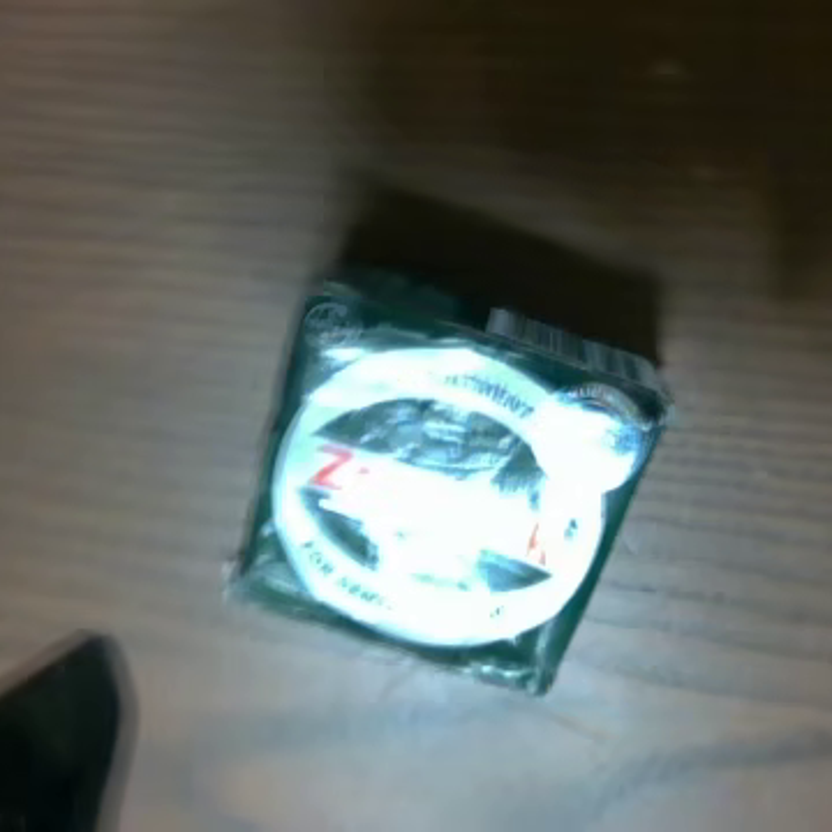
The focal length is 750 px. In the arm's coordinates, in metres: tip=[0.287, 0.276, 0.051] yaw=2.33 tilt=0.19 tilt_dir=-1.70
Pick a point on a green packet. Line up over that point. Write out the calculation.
Green packet: at (468, 424)
Spot straight below the gripper: (487, 572)
Error right in the picture ≈ -0.003 m
Error up in the picture ≈ 0.025 m
Picture right, in the arm's axes = (cos(yaw), sin(yaw)) = (cos(2.33), sin(2.33)) = (-0.688, 0.725)
Picture up, in the arm's axes = (-sin(yaw), cos(yaw)) = (-0.725, -0.688)
Move = error right * picture right + error up * picture up = -0.003 * (-0.688, 0.725) + 0.025 * (-0.725, -0.688) = (-0.016, -0.019) m
Goal = tip + move = (0.287, 0.276) + (-0.016, -0.019) = (0.271, 0.257) m
Length of the move = sqrt((-0.016)^2 + (-0.019)^2) = 0.025 m
Lined up to begin with (within 0.02 m)? 0.025 >= 0.02, so no
